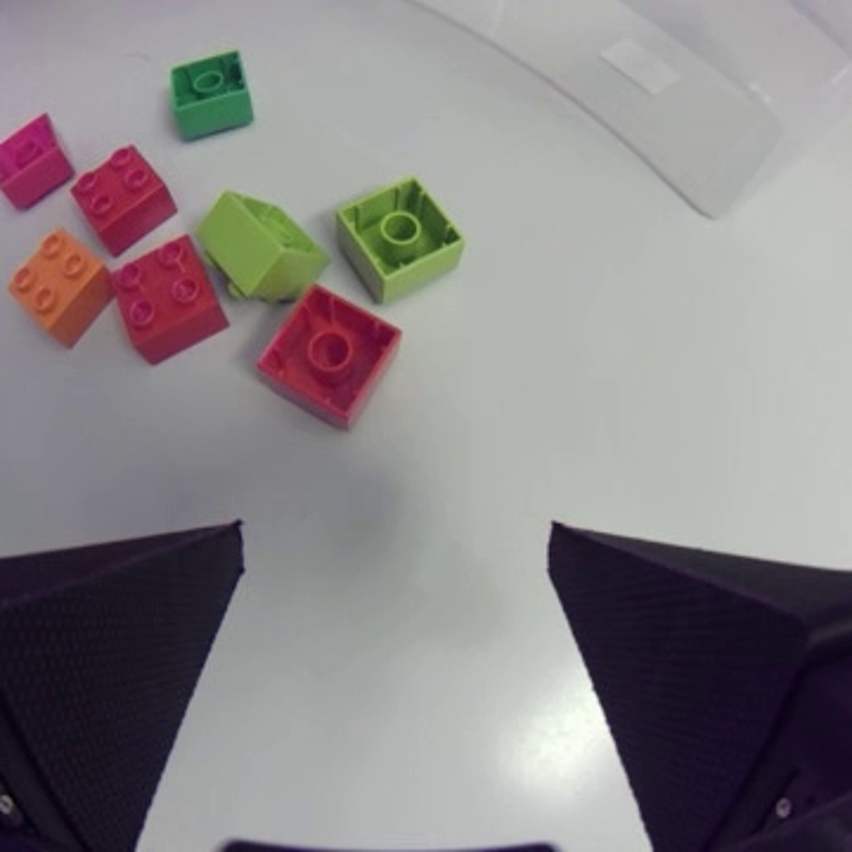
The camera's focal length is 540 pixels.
Can I get the width of the red brick @ (330, 356)?
1) 0.020m
2) 0.055m
3) 0.090m
4) 0.033m
Answer:
4
Work out how far the red brick @ (330, 356) is from the lime brick @ (403, 233).
1) 0.175m
2) 0.051m
3) 0.027m
4) 0.094m
Answer:
2
Compute the depth of the red brick @ (330, 356) in camera coordinates.
1) 0.167m
2) 0.049m
3) 0.091m
4) 0.027m
Answer:
1
